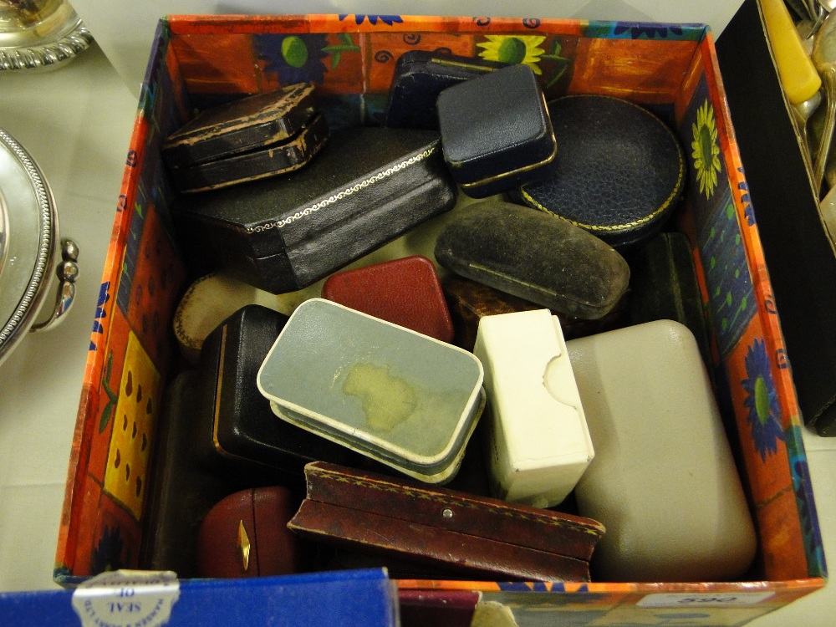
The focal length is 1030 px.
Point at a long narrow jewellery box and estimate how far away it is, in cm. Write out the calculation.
Location: (443, 527)
Edge pixels: (303, 502), (591, 554)
Apparent span = √((591 - 303)² + (554 - 502)²) = 293 px
Actual span ≈ 11.0 cm
Depth = focal length · actual span / apparent span = 1030 · 11.0 / 293 = 38.7 cm
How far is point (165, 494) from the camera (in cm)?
43.7
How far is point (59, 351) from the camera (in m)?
0.511
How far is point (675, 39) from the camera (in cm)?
48.5
